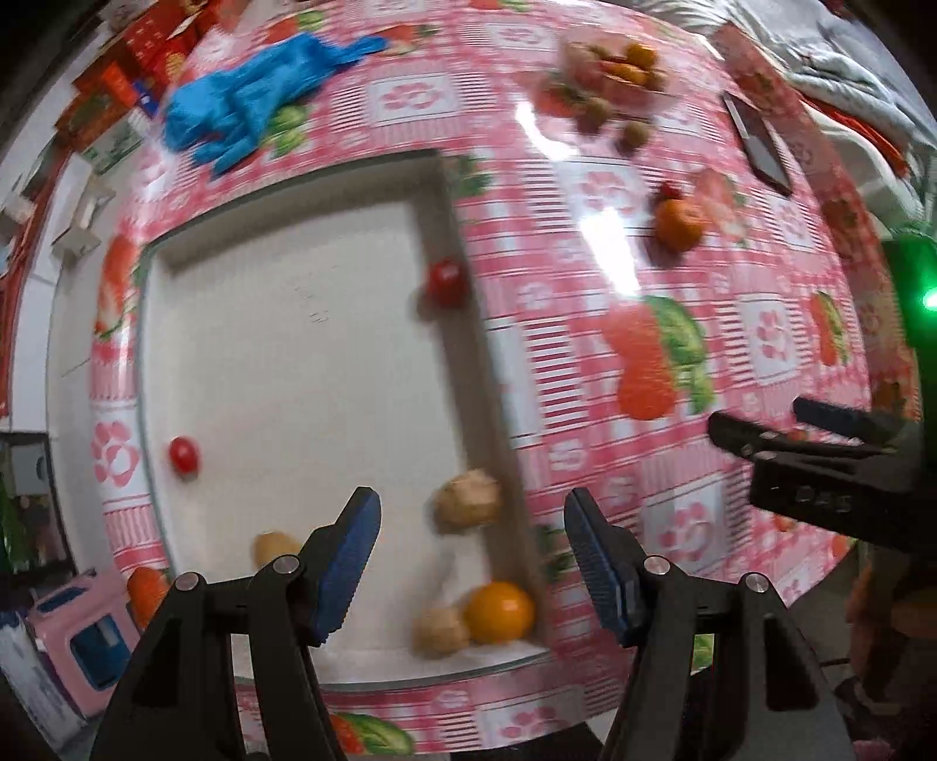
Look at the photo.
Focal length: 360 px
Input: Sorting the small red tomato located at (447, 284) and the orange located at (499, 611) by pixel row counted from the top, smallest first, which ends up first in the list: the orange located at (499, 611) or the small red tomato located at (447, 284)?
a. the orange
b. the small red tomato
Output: b
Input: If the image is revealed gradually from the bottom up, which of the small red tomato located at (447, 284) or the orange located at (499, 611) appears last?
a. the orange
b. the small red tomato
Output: b
